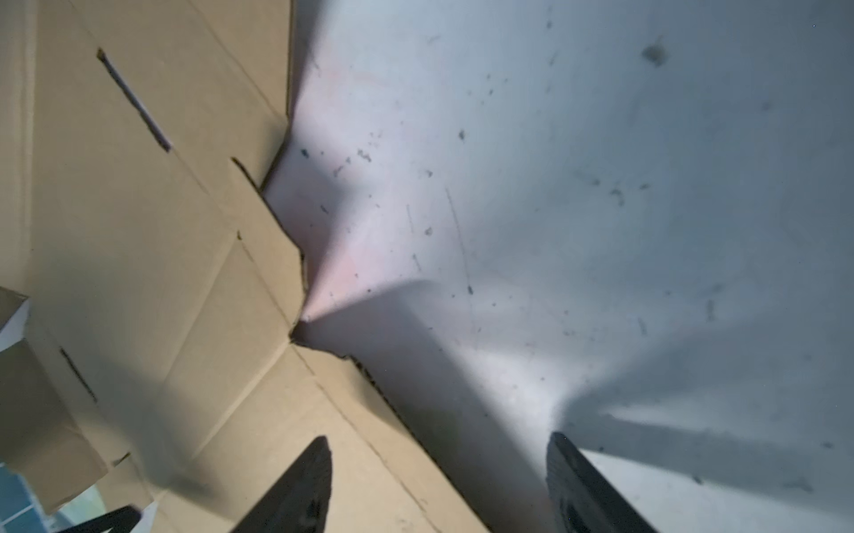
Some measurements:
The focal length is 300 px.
forward distance from the fingertips along the approach axis to the cardboard @ <138, 231>: 0.107m.
shift to point the gripper at the cardboard @ <138, 231>: 0.169m left, 0.033m up.
